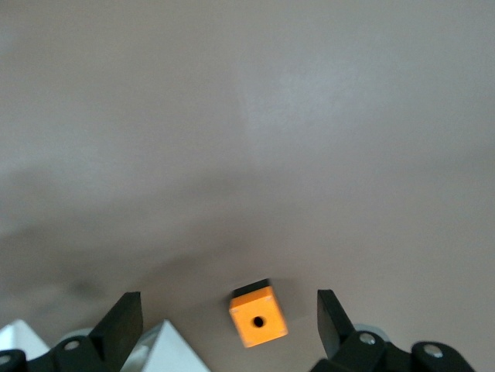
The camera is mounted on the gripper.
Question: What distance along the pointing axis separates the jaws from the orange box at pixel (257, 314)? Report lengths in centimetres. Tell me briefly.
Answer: That'd be 31.2 centimetres.

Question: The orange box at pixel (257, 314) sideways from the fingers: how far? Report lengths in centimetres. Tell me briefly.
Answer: Approximately 2.7 centimetres to the right.

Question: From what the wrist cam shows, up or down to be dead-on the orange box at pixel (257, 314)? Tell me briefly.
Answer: It has to go down to point at the orange box at pixel (257, 314).

